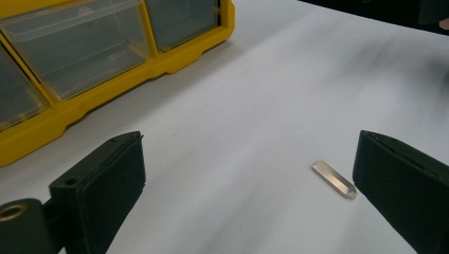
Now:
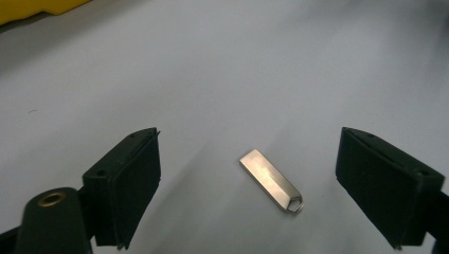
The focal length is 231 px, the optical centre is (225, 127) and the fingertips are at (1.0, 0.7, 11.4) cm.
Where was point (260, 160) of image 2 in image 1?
[326, 166]
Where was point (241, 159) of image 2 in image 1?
[313, 166]
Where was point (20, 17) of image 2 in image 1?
[153, 77]
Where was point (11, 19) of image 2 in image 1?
[147, 78]
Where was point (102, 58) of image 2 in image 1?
[208, 102]
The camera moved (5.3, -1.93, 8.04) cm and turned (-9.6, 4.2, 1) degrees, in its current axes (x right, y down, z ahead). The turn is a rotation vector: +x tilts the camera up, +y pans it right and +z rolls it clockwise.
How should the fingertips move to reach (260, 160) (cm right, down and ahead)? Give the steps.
Same point in image 1: (326, 166)
Lens distortion: small
With the camera's turn undone = (326, 166) rotated by (9.6, -4.2, -1) degrees = (306, 125)
Parallax in x = 306 - 260 = 46 px
Pixels from centre = 306 - 225 = 81 px
Depth = (focal length * move right - pixels from centre * move ahead) / parallax = (231 * 5.3 - 81 * 8.04) / 46 = (1224.3 - 651.24) / 46 = 573.06 / 46 = 12.5 cm
Right of the camera = (x - centre x) * depth / focal length = (260 - 225) * 12.5 / 231 = 1.9 cm
Down from the camera = (y - centre y) * depth / focal length = (160 - 127) * 12.5 / 231 = 1.8 cm
From the fingertips = (right, down, depth) - fingertips = (1.9, 1.8, 12.5) - (1.0, 0.7, 11.4) = (0.9, 1.1, 1.1) cm
Is that point where the fingertips would close? maybe
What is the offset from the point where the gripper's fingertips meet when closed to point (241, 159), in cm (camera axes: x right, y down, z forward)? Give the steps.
Same point in image 1: (313, 166)
Lens distortion: small
With the camera's turn undone = (313, 166) rotated by (9.6, -4.2, -1) degrees = (293, 125)
Parallax in x = 293 - 241 = 52 px
Pixels from centre = 293 - 225 = 68 px
Depth = (focal length * move right - pixels from centre * move ahead) / parallax = (231 * 5.3 - 68 * 8.04) / 52 = (1224.3 - 546.72) / 52 = 677.58 / 52 = 13.0 cm
Right of the camera = (x - centre x) * depth / focal length = (241 - 225) * 13.0 / 231 = 0.9 cm
Down from the camera = (y - centre y) * depth / focal length = (159 - 127) * 13.0 / 231 = 1.8 cm
From the fingertips = (right, down, depth) - fingertips = (0.9, 1.8, 13.0) - (1.0, 0.7, 11.4) = (-0.1, 1.1, 1.6) cm
Is that point where the fingertips would close? maybe
